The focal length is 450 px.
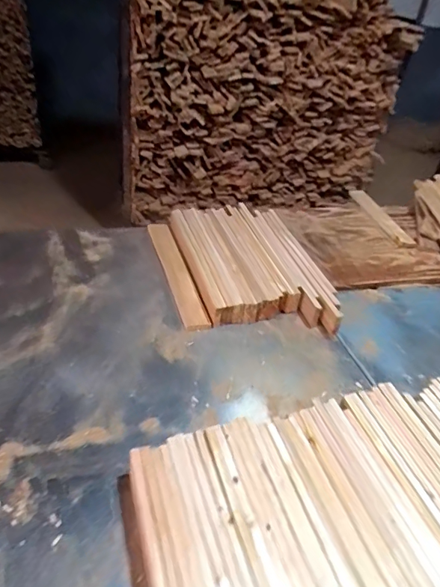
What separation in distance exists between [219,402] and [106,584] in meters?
0.361

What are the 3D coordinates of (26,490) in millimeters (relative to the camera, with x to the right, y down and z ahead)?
(-297, 303, 696)

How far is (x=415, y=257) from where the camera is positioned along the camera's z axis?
142.8 cm

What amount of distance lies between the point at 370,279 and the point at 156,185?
57.62 inches

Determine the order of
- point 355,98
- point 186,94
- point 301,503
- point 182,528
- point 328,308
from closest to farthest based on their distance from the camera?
point 182,528 < point 301,503 < point 328,308 < point 186,94 < point 355,98

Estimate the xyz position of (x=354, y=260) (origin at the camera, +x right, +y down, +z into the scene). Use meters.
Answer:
(0.415, -0.101, 1.401)

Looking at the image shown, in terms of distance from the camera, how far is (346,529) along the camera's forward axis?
25.22 inches

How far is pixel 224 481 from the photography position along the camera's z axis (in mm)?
676

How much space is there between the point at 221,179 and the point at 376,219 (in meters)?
1.111

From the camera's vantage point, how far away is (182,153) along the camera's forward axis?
2.348m

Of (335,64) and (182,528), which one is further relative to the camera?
(335,64)

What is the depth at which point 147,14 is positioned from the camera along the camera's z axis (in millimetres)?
2095

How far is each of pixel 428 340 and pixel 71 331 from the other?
85.1 centimetres

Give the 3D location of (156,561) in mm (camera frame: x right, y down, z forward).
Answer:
(-83, 347, 587)

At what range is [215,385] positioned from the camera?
91.7 centimetres

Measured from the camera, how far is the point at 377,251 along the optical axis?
146.2 cm

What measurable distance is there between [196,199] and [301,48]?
0.928 metres

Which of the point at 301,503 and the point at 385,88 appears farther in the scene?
the point at 385,88

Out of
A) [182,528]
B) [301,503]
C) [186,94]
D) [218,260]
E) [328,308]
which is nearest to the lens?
[182,528]

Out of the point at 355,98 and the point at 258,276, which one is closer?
the point at 258,276

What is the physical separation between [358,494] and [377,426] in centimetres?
14.4

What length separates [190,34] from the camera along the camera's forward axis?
214.4 cm

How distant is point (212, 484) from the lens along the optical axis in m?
0.665
